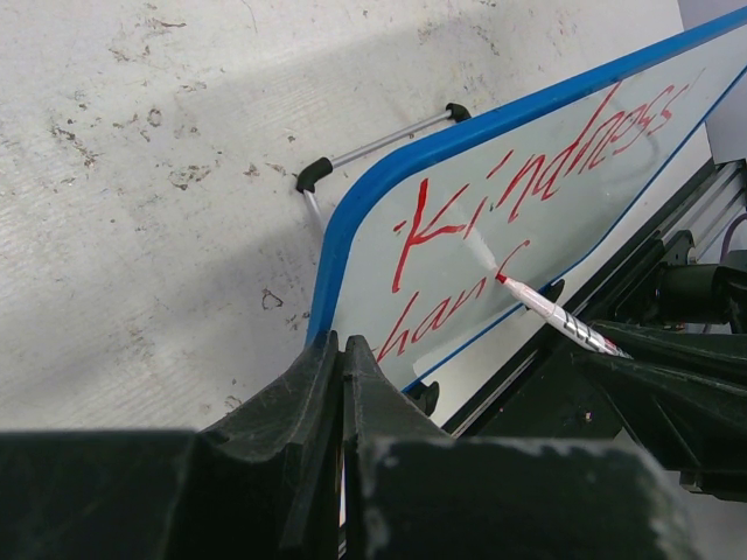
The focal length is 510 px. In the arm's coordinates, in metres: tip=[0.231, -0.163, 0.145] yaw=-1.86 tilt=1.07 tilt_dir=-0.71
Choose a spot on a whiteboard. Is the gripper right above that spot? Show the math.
Whiteboard: at (525, 180)
Spot straight below the gripper: (195, 326)
Error right in the image ~ 0.060 m
Error up in the image ~ 0.053 m
Image right, in the arm's axes = (cos(yaw), sin(yaw)) = (cos(-1.86), sin(-1.86)) = (-0.285, -0.958)
Image up, in the arm's axes = (-sin(yaw), cos(yaw)) = (0.958, -0.285)
Move = error right * image right + error up * image up = 0.060 * (-0.285, -0.958) + 0.053 * (0.958, -0.285) = (0.034, -0.073) m
Goal = tip + move = (0.231, -0.163) + (0.034, -0.073) = (0.265, -0.236) m
Length of the move = sqrt(0.034**2 + (-0.073)**2) = 0.081 m
Lined up (within 0.02 m)? 0.081 >= 0.02, so no
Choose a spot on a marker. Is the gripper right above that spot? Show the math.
Marker: at (553, 314)
Spot straight below the gripper: (195, 326)
Error right in the image ~ 0.147 m
Error up in the image ~ 0.006 m
Image right, in the arm's axes = (cos(yaw), sin(yaw)) = (cos(-1.86), sin(-1.86)) = (-0.285, -0.958)
Image up, in the arm's axes = (-sin(yaw), cos(yaw)) = (0.958, -0.285)
Move = error right * image right + error up * image up = 0.147 * (-0.285, -0.958) + 0.006 * (0.958, -0.285) = (-0.036, -0.143) m
Goal = tip + move = (0.231, -0.163) + (-0.036, -0.143) = (0.195, -0.306) m
Length of the move = sqrt((-0.036)**2 + (-0.143)**2) = 0.147 m
Lined up (within 0.02 m)? 0.147 >= 0.02, so no
